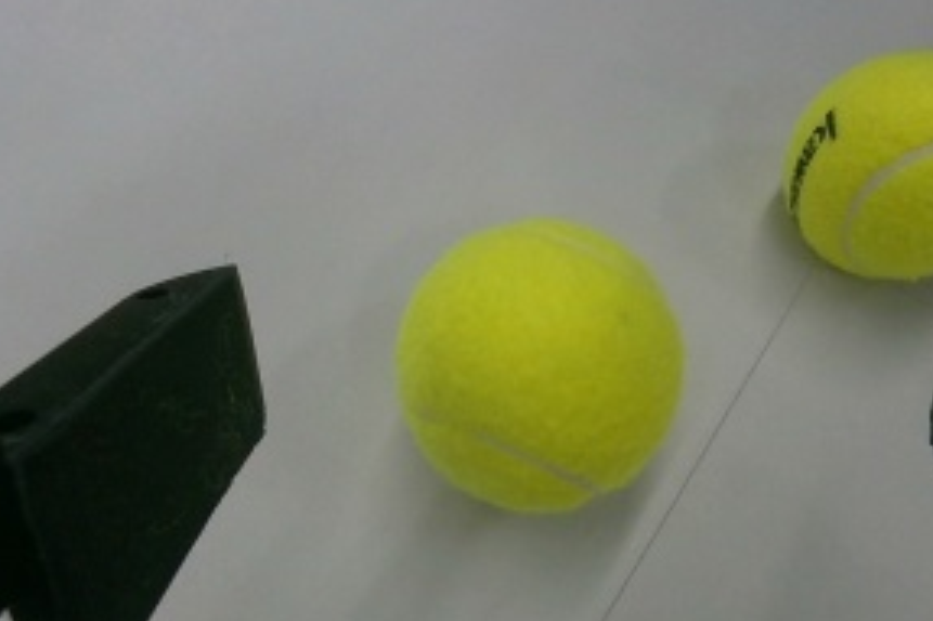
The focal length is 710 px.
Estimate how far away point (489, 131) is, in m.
0.236
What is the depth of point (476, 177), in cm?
22.7
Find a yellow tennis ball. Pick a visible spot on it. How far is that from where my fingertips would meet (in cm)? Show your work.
Where the fingertips would meet: pixel (583, 324), depth ~ 10.8 cm
Yellow tennis ball: pixel (541, 343), depth ~ 13.5 cm
Forward = object depth - fingertip depth = 13.5 - 10.8 = 2.7 cm
Right of the fingertips ~ -0.7 cm
Down from the fingertips ~ 0.2 cm
Straight-line distance = sqrt(forward**2 + right**2 + down**2) = sqrt(2.7**2 + (-0.7)**2 + 0.2**2) = 2.8 cm
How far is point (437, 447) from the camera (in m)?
0.150
